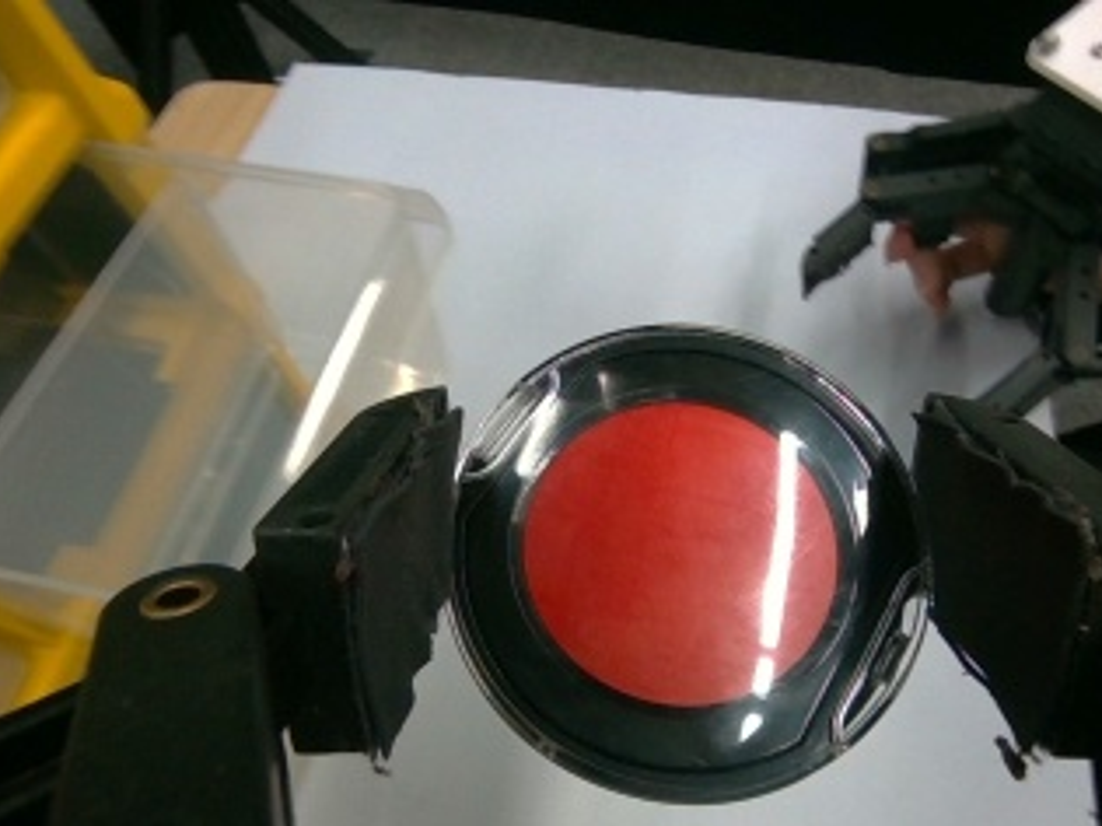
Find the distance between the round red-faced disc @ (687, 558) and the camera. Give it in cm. 8.4 cm
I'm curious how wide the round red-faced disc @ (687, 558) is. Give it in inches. 1.4 in
